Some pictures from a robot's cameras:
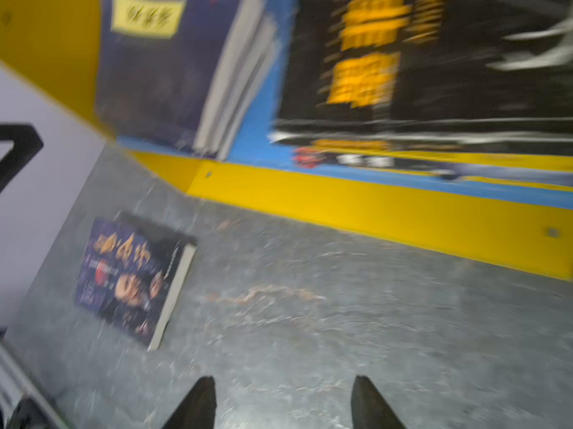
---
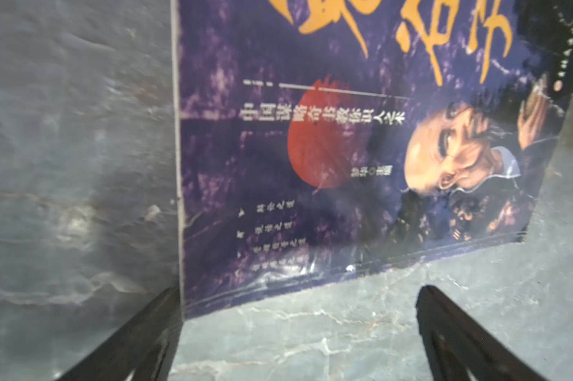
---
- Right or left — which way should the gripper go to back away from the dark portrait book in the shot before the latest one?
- right
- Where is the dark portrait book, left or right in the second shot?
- right
